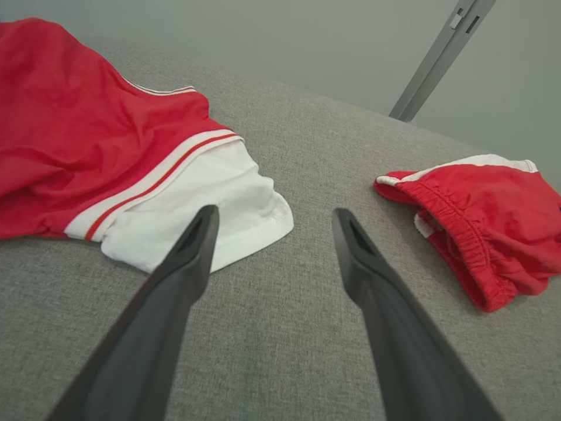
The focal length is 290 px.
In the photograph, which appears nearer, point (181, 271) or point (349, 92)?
point (181, 271)

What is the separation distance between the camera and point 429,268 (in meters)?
0.216

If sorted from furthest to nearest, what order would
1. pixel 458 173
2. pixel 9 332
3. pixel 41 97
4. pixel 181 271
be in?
pixel 458 173
pixel 41 97
pixel 9 332
pixel 181 271

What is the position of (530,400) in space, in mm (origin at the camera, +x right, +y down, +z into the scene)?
(155, 118, 175)

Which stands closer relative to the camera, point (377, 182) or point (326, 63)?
point (377, 182)

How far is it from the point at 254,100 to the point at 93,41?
0.645ft

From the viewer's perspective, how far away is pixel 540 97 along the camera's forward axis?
66.1 cm

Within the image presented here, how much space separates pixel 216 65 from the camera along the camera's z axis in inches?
13.38

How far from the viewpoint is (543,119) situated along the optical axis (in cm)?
69.9

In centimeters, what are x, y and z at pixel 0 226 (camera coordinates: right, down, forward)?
(-14.1, 0.8, 13.1)

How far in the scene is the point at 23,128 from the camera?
16.9 cm

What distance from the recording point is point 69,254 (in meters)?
0.144

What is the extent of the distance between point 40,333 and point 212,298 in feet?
0.261

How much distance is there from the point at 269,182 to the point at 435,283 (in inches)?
5.49

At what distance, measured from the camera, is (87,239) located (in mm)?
145

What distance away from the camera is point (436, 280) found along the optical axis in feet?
0.691

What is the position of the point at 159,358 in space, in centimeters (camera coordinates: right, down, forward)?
(-2.7, 3.3, 6.3)

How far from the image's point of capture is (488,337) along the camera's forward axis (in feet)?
0.637

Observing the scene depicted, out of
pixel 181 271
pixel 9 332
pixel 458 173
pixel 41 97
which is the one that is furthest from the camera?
pixel 458 173

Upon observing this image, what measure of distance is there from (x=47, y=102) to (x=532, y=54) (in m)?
0.857

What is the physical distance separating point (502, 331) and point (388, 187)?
0.130 m

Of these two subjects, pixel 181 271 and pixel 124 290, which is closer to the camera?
pixel 181 271

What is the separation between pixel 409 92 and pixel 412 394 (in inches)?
28.72
